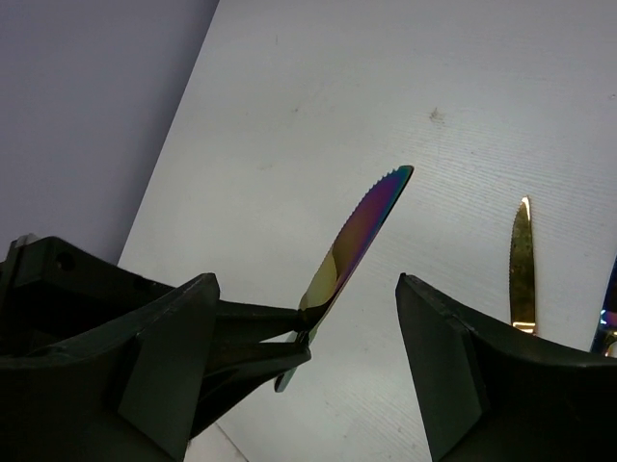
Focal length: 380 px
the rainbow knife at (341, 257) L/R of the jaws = Right.
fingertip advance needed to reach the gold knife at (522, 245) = 11.4 cm.
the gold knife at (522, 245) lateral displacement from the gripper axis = Right by 17.9 cm.
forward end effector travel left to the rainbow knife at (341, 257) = 1.3 cm.
